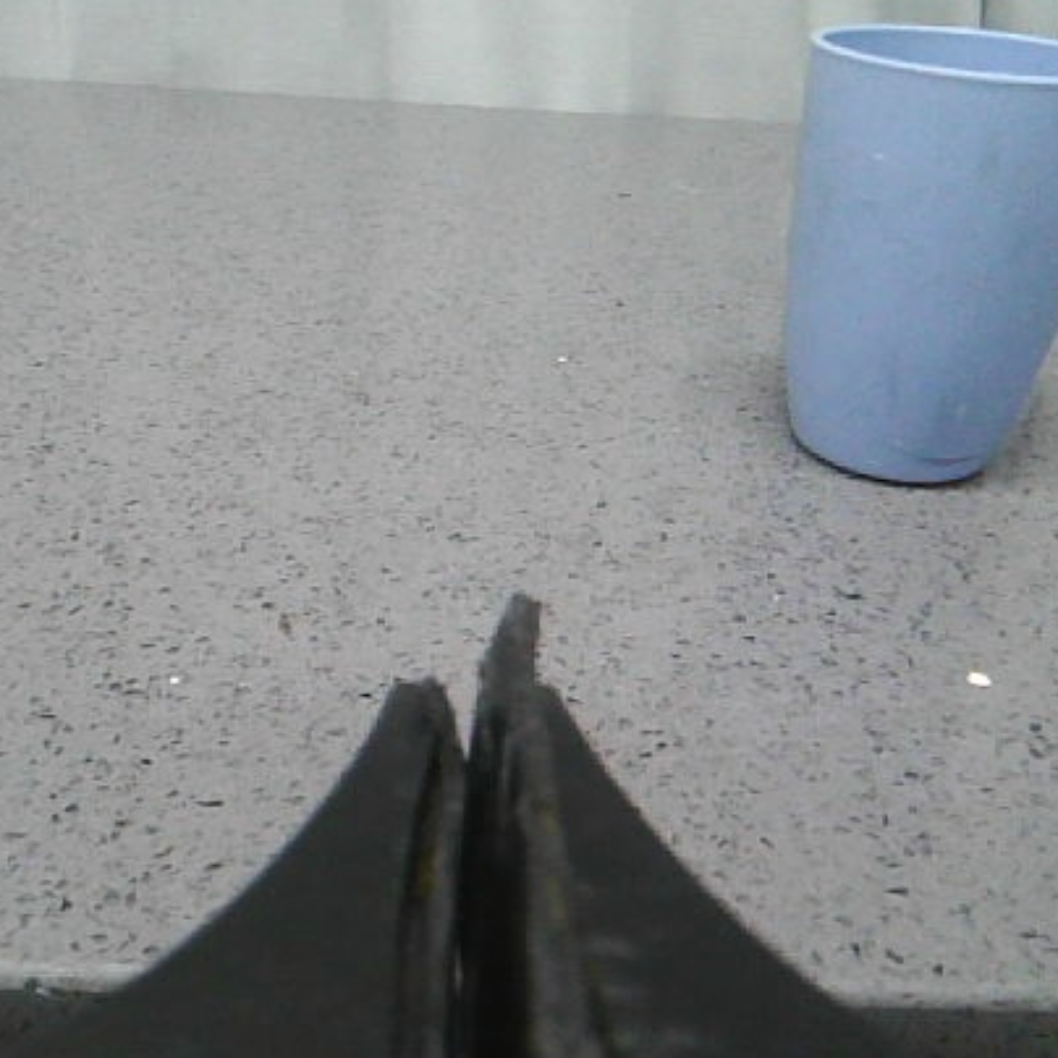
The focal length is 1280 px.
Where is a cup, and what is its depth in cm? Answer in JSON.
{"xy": [959, 147], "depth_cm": 28.6}
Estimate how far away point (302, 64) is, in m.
0.746
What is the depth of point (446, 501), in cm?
31.8
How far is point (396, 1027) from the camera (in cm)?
6.5
